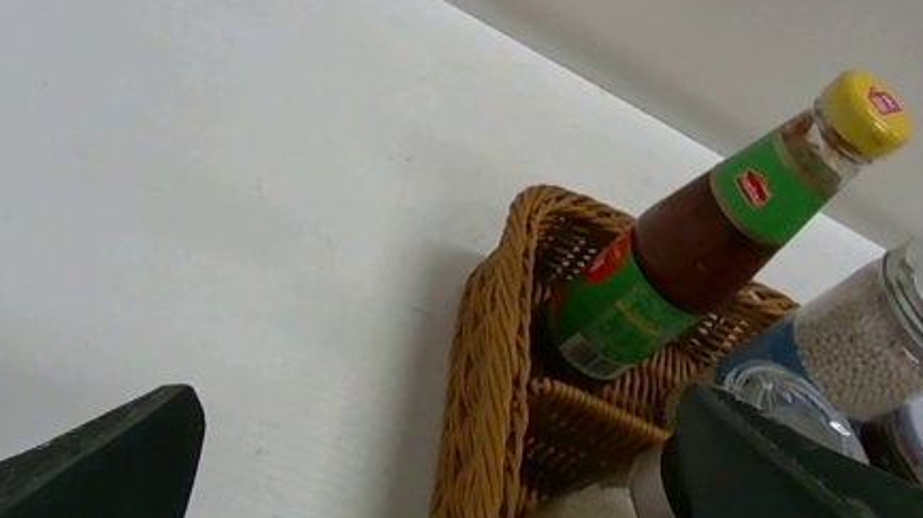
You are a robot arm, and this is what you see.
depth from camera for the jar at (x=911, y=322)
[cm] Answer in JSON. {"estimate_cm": 32.3}
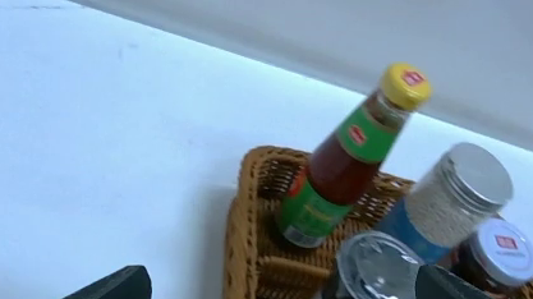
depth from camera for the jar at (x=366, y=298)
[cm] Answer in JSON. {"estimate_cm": 27.4}
